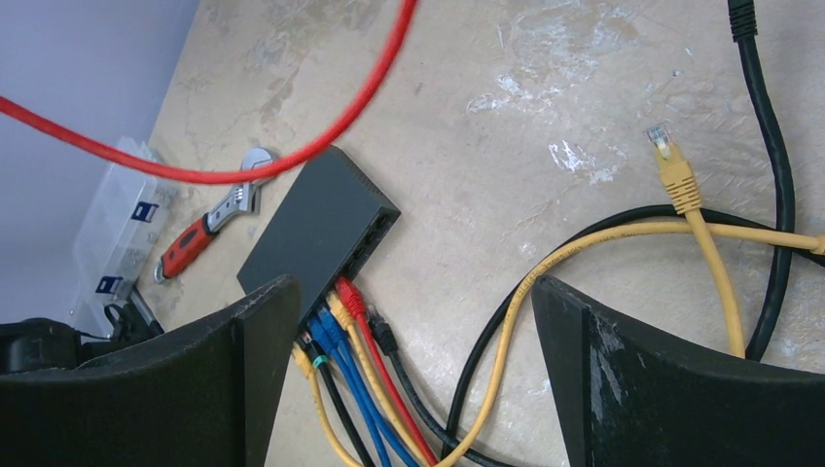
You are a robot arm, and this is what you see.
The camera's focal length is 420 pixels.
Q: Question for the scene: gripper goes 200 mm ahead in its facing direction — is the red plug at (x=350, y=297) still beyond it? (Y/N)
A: N
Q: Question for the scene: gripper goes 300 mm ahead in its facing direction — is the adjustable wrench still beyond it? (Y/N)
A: N
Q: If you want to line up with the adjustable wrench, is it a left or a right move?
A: left
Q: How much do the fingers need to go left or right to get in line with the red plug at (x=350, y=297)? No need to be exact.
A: 51 mm left
